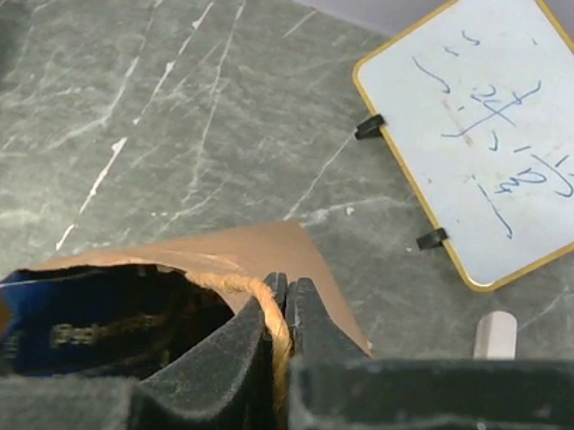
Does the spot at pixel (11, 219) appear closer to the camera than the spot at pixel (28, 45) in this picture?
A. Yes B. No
A.
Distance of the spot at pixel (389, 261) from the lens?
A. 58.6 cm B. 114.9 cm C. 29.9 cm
A.
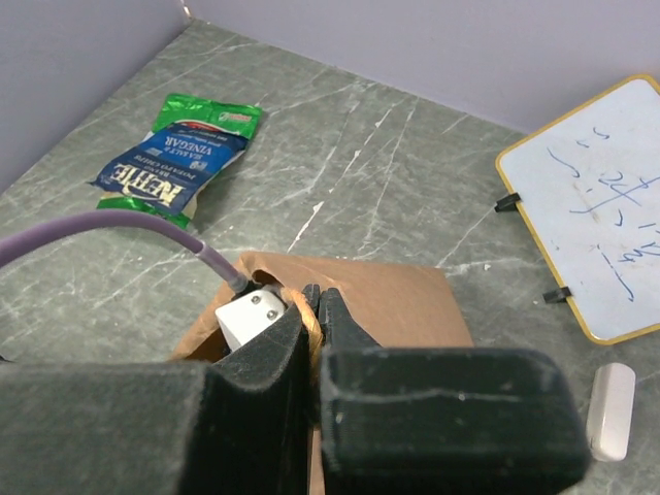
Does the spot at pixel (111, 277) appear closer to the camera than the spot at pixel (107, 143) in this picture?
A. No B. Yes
B.
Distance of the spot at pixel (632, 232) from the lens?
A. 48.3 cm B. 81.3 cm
A.
